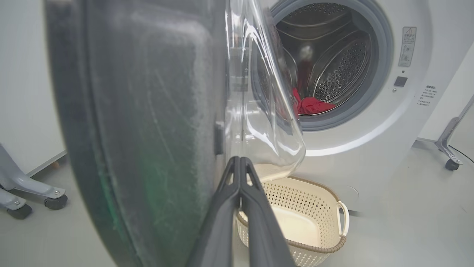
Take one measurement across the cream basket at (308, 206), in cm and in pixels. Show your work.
Physical size ≈ 21.4 cm
Edges: (296, 177), (329, 254)
Apparent size = √((329 - 296)² + (254 - 177)²) = 84 px
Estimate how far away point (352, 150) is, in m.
0.46
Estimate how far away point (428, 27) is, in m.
0.30
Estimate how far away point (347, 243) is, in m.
0.56
